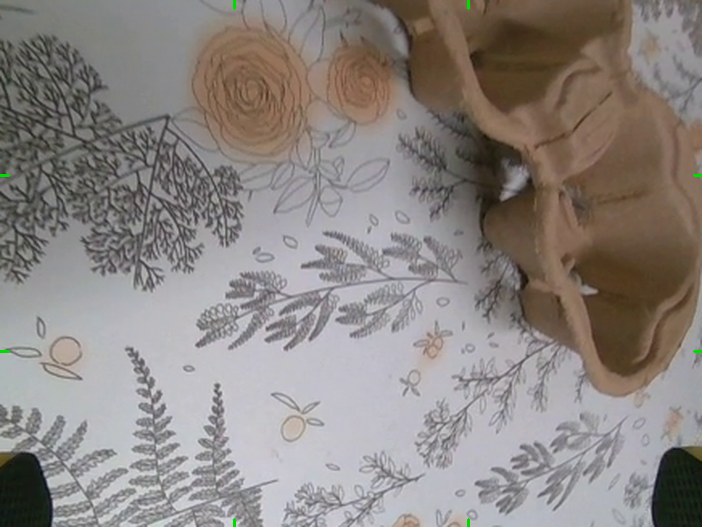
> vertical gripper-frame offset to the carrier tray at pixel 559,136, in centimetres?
1.4 centimeters up
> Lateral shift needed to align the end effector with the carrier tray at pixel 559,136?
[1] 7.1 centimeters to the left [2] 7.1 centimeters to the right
[2]
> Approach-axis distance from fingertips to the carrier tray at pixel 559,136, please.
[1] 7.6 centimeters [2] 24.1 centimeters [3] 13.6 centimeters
[3]
